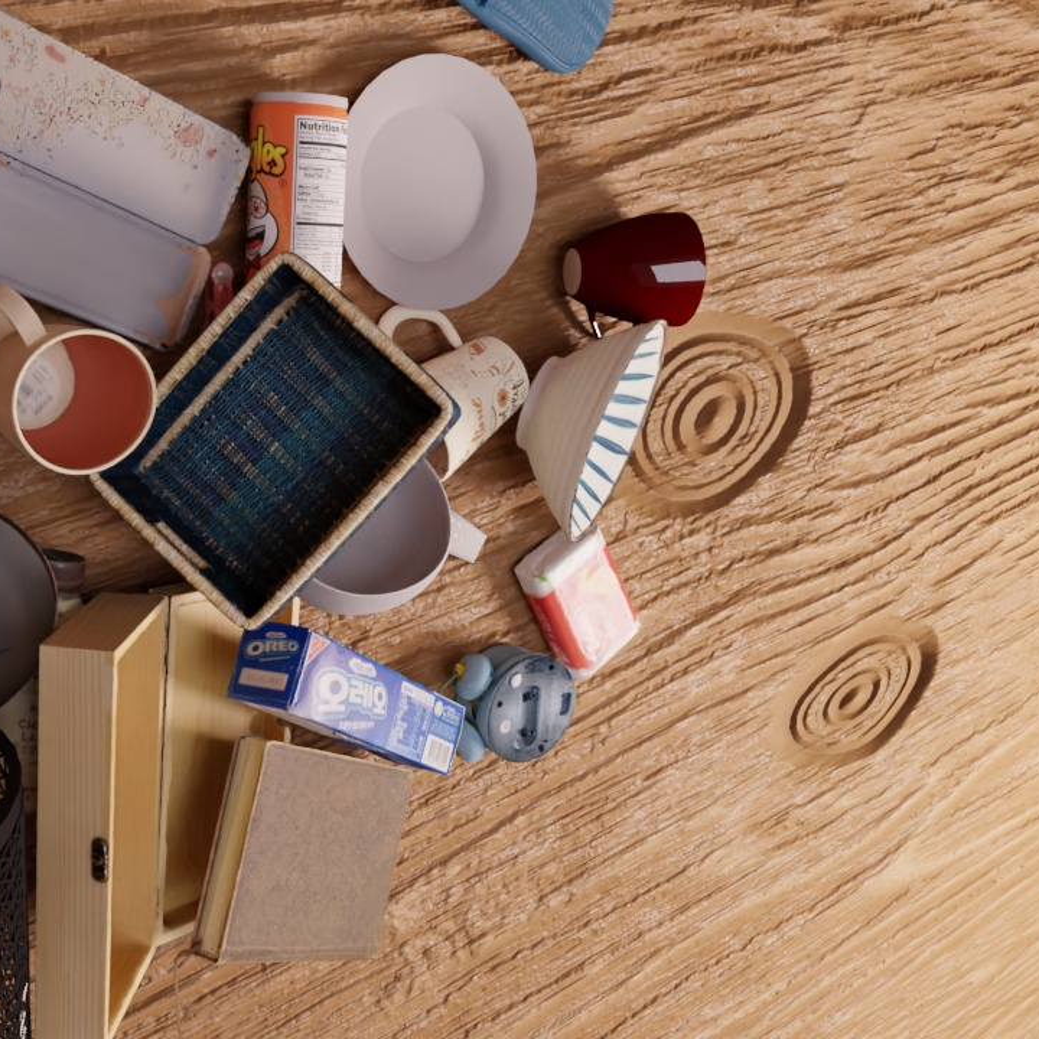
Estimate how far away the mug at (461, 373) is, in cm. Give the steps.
Edges: (394, 305), (461, 466)
True size ~ 12.6 cm
Apparent size = sqrt((461 - 394)**2 + (466 - 305)**2) = 174 px
Focal length ~ 1320 px
Distance = focal length * true size / apparent size = 1320 * 12.6 / 174 = 95.6 cm
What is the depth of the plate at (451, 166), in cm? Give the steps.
Edges: (440, 54), (440, 309)
True size ~ 18.0 cm
Apparent size = 309 - 54 = 255 px
Distance = focal length * true size / apparent size = 1320 * 18.0 / 255 = 93.2 cm
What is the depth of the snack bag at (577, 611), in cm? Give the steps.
Edges: (552, 534), (609, 660)
True size ~ 11.3 cm
Apparent size = sqrt((609 - 552)**2 + (660 - 534)**2) = 138 px
Distance = focal length * true size / apparent size = 1320 * 11.3 / 138 = 108.1 cm
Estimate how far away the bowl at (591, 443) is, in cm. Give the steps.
Edges: (662, 321), (568, 536)
True size ~ 17.7 cm
Apparent size = sqrt((662 - 568)**2 + (536 - 321)**2) = 235 px
Distance = focal length * true size / apparent size = 1320 * 17.7 / 235 = 99.4 cm
